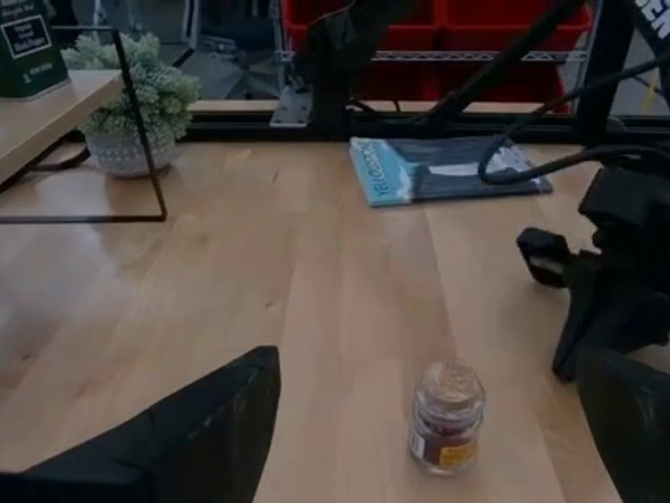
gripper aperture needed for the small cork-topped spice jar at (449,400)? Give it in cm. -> about 3.5 centimetres
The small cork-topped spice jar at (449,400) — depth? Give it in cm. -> about 25.5 centimetres
